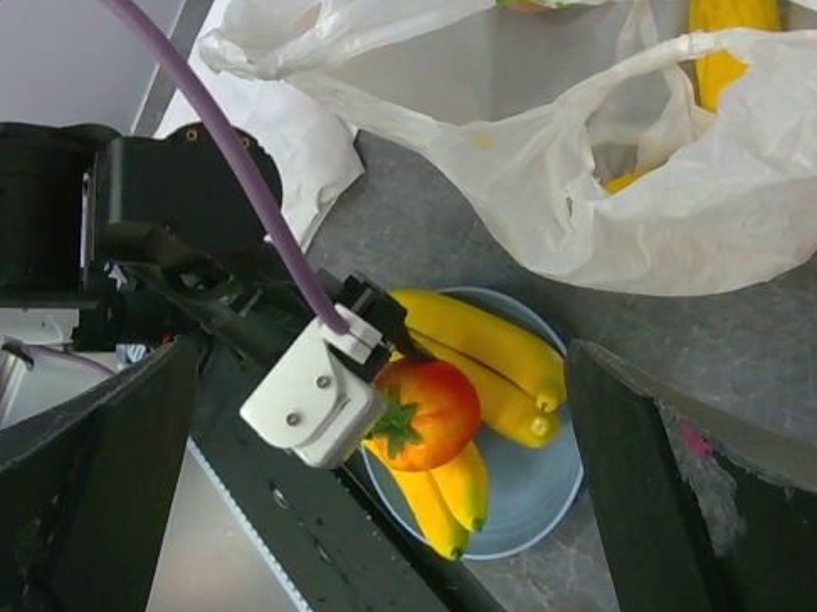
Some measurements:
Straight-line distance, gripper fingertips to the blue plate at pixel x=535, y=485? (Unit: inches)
~14.5 inches
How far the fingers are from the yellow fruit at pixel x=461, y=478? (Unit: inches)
~12.2 inches
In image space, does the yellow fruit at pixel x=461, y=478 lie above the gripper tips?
no
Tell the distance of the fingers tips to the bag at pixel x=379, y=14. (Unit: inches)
~8.4 inches
